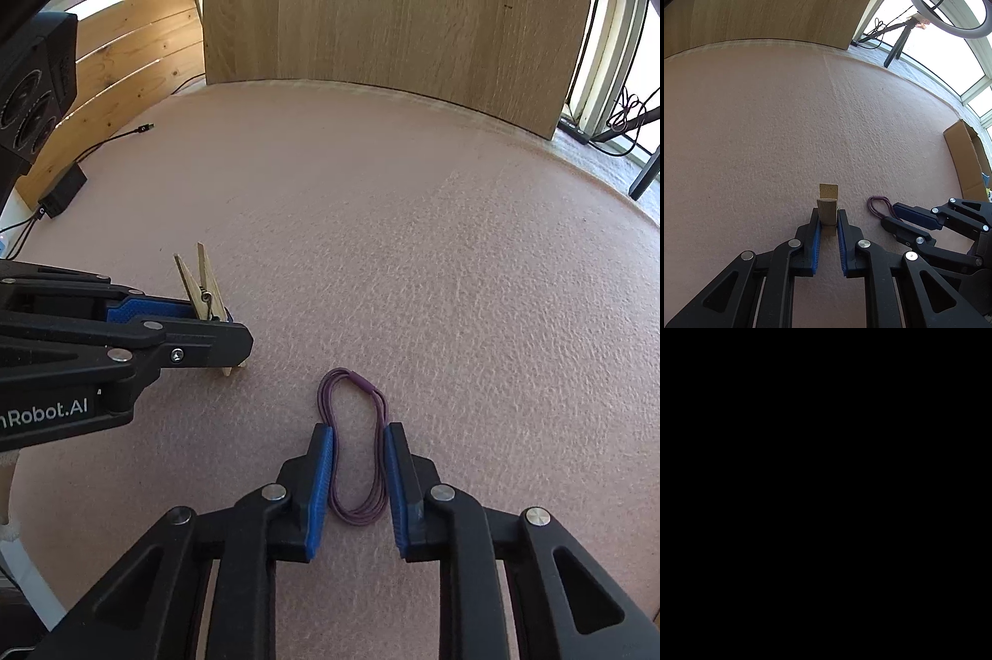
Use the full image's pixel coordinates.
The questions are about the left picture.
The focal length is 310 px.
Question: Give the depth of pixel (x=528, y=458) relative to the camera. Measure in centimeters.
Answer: 11.0

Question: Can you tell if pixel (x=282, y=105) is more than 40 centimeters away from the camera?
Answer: no

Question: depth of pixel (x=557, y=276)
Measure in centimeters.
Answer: 15.2

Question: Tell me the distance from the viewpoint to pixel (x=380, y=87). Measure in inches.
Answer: 12.0

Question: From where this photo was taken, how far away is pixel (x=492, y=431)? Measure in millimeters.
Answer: 119

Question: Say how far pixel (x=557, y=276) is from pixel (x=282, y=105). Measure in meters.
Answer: 0.331

